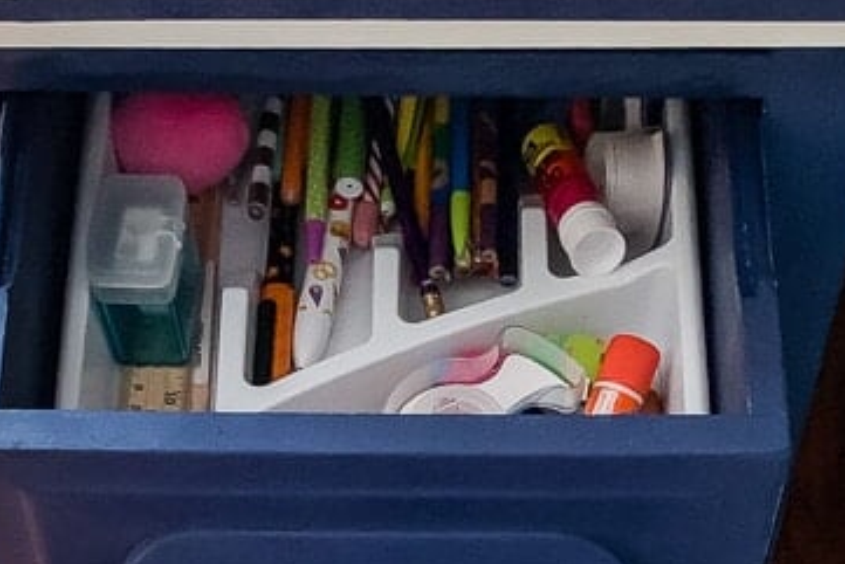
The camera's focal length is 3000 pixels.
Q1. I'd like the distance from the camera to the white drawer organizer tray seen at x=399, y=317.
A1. The z-distance from the camera to the white drawer organizer tray seen at x=399, y=317 is 125.2 cm.

